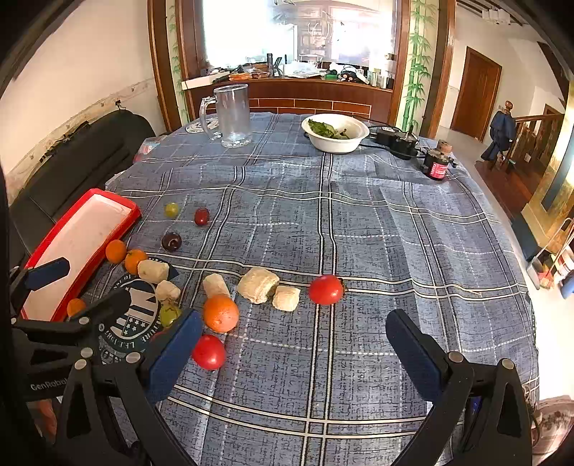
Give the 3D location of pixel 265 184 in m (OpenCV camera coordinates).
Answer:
(-0.046, -0.106, 0.366)

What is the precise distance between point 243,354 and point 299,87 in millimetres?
1164

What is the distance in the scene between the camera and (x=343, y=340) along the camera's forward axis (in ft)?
0.655

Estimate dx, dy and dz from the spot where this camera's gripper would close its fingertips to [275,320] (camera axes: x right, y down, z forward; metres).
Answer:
(-0.019, 0.039, 0.086)

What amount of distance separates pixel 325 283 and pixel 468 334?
0.190 meters

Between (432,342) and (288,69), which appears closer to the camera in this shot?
(432,342)

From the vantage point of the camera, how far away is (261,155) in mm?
446

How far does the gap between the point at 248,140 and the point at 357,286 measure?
1.424 ft

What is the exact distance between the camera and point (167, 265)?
24.2 cm

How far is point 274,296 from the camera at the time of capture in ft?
0.692

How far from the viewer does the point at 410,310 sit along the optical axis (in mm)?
207

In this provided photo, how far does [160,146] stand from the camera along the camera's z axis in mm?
508

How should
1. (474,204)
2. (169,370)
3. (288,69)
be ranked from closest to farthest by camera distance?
1. (169,370)
2. (474,204)
3. (288,69)

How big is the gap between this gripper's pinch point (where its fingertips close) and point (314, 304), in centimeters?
10.3

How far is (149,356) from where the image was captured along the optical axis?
2.43 inches

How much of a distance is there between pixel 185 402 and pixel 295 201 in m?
0.302

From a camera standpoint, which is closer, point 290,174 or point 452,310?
point 452,310

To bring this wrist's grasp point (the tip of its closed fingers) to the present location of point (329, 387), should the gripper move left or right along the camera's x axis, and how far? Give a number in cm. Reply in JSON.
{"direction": "right", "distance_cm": 3.2}

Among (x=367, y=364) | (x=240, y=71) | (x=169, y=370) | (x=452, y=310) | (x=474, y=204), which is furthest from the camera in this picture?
(x=240, y=71)

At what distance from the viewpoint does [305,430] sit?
0.140 metres

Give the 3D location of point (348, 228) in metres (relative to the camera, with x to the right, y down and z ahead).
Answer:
(0.076, -0.024, 0.297)

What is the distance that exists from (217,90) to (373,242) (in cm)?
46.1

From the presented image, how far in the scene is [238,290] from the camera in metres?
0.222

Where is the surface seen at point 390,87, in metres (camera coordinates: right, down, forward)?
(0.501, -0.813, 0.825)

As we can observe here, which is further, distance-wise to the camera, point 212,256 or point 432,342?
point 212,256

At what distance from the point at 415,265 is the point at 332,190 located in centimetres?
18.1

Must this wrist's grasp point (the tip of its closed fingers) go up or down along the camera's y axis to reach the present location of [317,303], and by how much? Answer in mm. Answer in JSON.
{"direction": "down", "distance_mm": 22}
